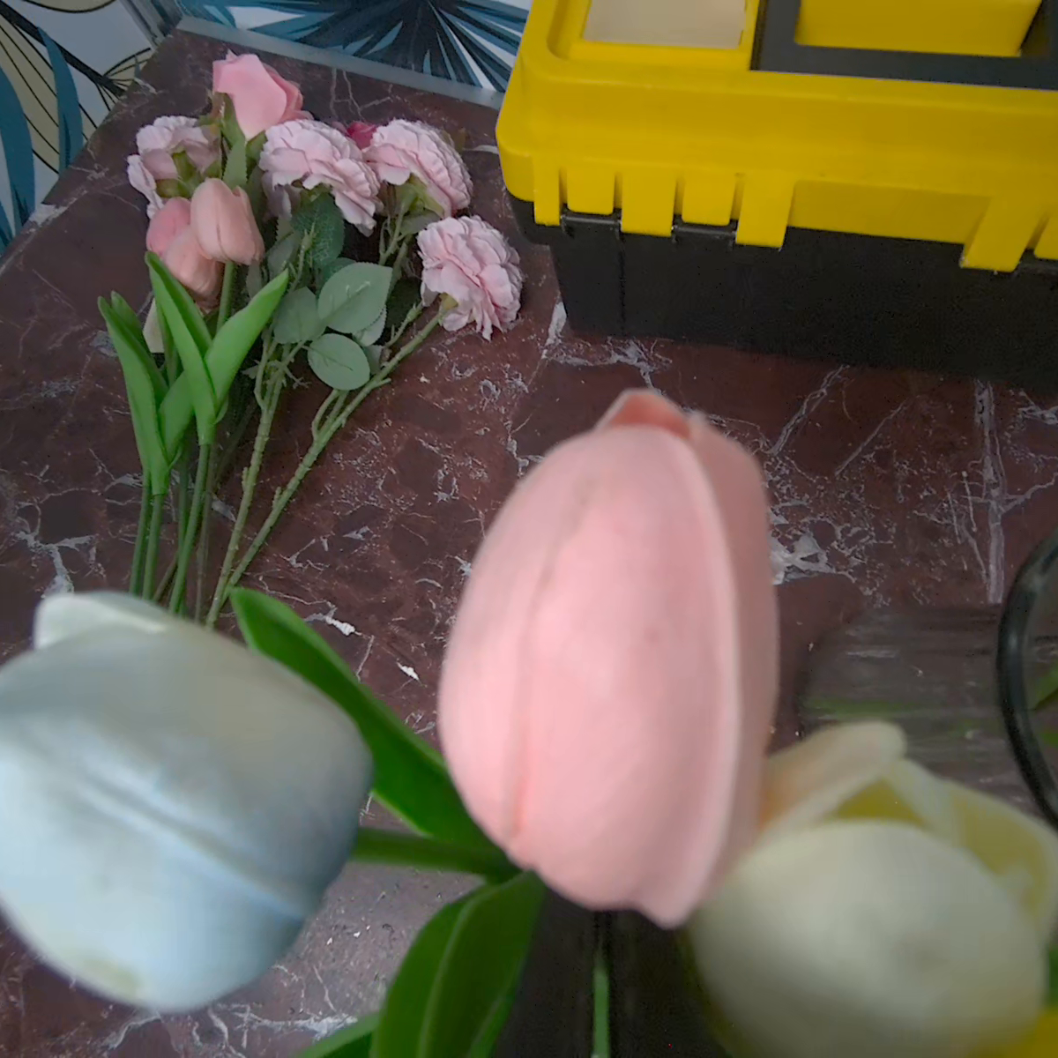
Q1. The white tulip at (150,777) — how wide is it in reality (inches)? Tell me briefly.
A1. The width of the white tulip at (150,777) is 1.6 inches.

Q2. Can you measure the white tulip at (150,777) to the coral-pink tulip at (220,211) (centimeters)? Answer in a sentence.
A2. The straight-line distance between the white tulip at (150,777) and the coral-pink tulip at (220,211) is 39.3 centimeters.

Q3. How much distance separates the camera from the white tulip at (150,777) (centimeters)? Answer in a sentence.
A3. The white tulip at (150,777) appears at a camera distance of 5.9 centimeters.

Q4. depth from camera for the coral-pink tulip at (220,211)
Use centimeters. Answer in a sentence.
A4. Measured from the camera, the coral-pink tulip at (220,211) is 35.1 centimeters away.

